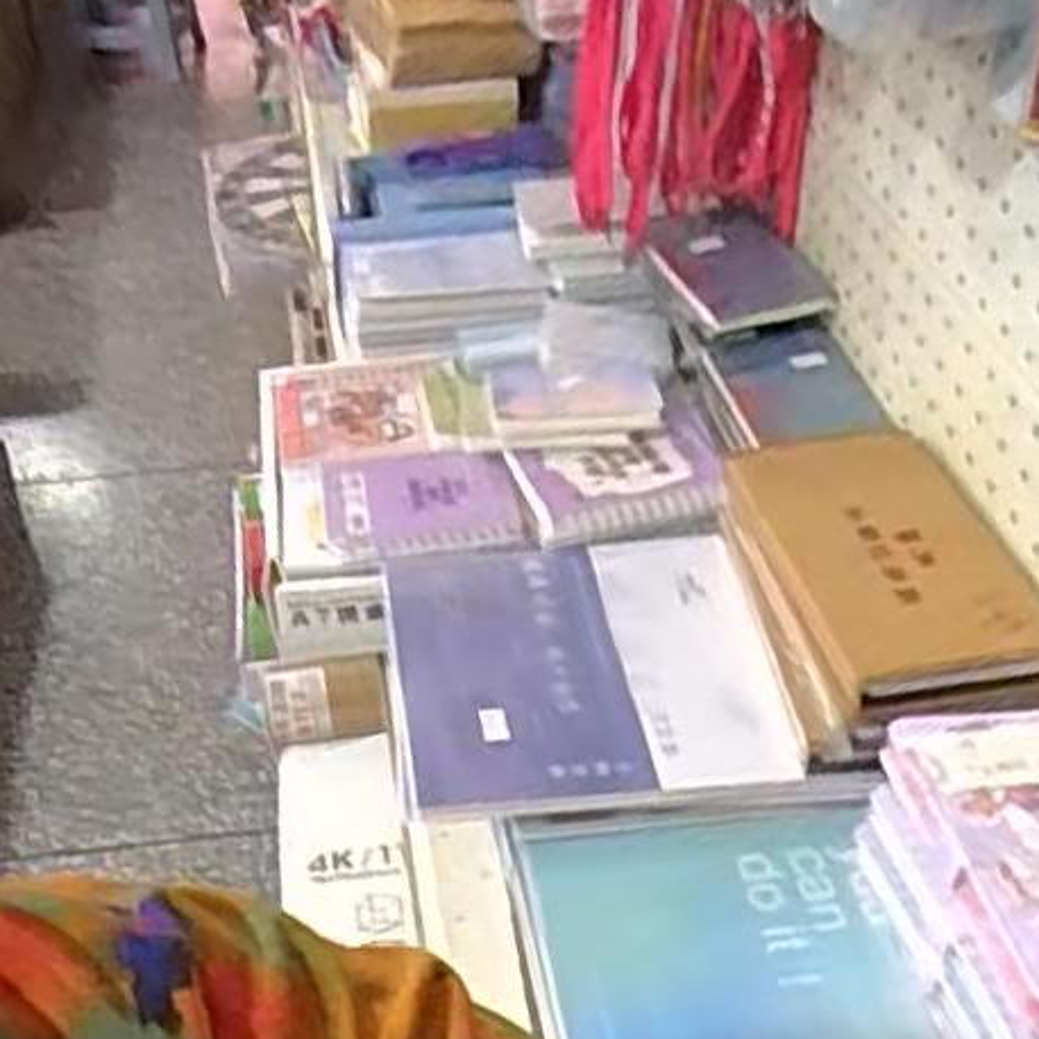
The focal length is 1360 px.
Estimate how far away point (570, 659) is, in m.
0.698
